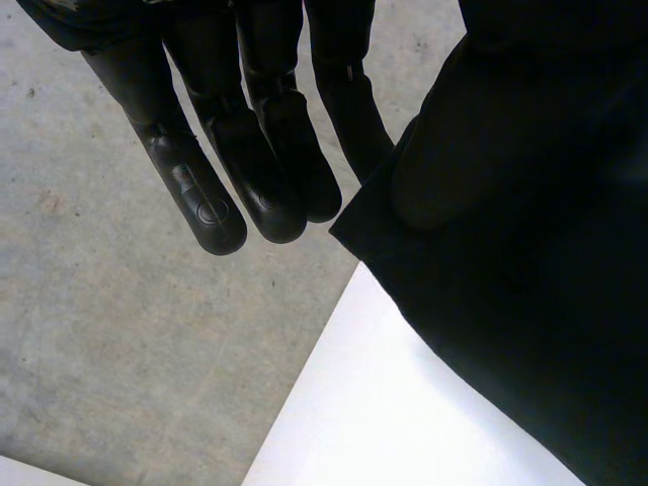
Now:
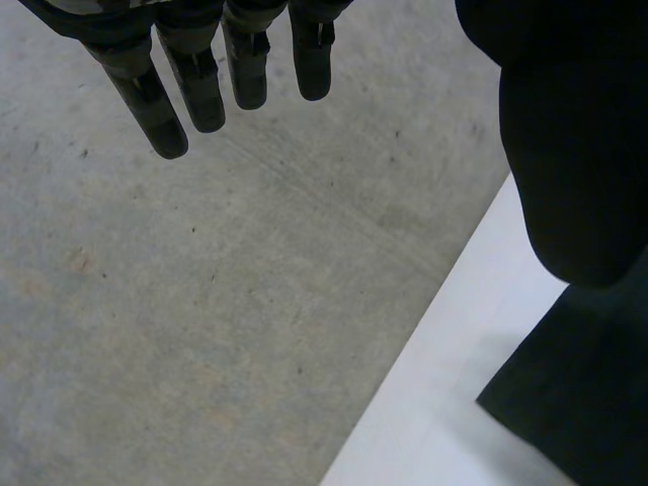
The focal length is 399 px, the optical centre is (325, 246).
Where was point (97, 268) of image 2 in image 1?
[69, 208]
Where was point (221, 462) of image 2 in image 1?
[213, 366]
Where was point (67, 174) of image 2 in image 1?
[17, 116]
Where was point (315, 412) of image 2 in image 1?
[290, 317]
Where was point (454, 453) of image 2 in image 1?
[403, 327]
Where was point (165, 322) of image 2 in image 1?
[144, 252]
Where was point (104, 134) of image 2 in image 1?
[48, 70]
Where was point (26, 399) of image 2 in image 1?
[27, 333]
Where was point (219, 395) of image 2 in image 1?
[204, 311]
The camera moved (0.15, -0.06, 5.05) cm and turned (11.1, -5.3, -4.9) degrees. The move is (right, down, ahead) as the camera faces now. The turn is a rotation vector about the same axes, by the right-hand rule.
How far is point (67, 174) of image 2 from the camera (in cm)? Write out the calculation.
Match in image 1: (17, 116)
Lens distortion: small
Without the rotation = (17, 116) rotated by (-11.1, 5.3, 4.9) degrees = (92, 181)
Shift in x = 92 - 67 = 25 px
Pixels from centre = 92 - 325 = -233 px
Depth = (focal length * move right - pixels from centre * move ahead) / shift = (399 * 0.15 - (-233) * 5.05) / 25 = (59.85 - (-1176.65)) / 25 = 1236.5 / 25 = 49.5 cm
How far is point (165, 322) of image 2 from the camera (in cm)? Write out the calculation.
Match in image 1: (144, 252)
Lens distortion: small
Without the rotation = (144, 252) rotated by (-11.1, 5.3, 4.9) degrees = (181, 315)
Shift in x = 181 - 165 = 16 px
Pixels from centre = 181 - 325 = -144 px
Depth = (focal length * move right - pixels from centre * move ahead) / shift = (399 * 0.15 - (-144) * 5.05) / 16 = (59.85 - (-727.2)) / 16 = 787.05 / 16 = 49.2 cm
